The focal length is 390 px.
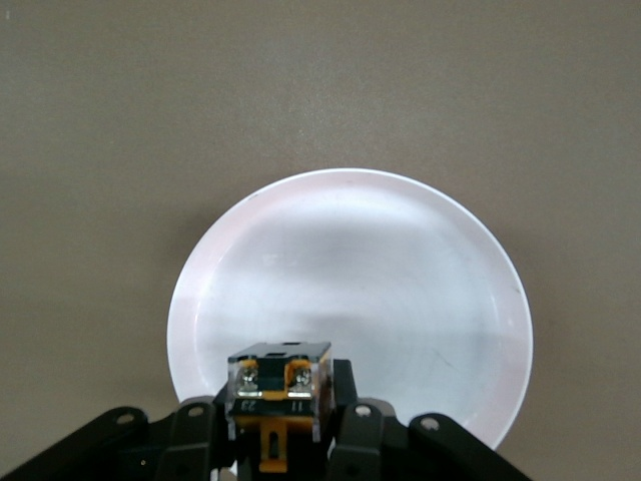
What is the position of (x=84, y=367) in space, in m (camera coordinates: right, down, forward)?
(-0.142, 0.075, 0.229)

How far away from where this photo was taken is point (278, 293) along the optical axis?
0.208 m

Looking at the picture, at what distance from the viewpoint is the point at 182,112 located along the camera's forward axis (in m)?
0.204

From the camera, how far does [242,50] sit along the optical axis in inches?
7.79

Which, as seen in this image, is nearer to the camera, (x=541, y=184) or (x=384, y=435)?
(x=384, y=435)

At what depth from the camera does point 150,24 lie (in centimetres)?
19.9

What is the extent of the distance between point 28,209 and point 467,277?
0.799 feet

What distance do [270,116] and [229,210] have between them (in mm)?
54

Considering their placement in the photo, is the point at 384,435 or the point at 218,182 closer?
the point at 384,435

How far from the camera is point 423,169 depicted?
0.200 m

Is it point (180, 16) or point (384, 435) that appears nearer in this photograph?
point (384, 435)

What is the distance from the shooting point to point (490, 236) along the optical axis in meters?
0.183

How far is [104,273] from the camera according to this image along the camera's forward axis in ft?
0.721

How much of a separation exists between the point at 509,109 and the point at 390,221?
0.082 meters

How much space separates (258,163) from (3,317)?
0.588ft

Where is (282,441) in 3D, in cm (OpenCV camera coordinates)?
(-1.1, 5.5, 10.6)

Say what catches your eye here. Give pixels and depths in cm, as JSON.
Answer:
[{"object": "orange switch", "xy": [278, 401], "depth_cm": 10.7}, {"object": "pink plate", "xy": [401, 261], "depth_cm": 20.0}]

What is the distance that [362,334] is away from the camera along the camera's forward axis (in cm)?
20.9
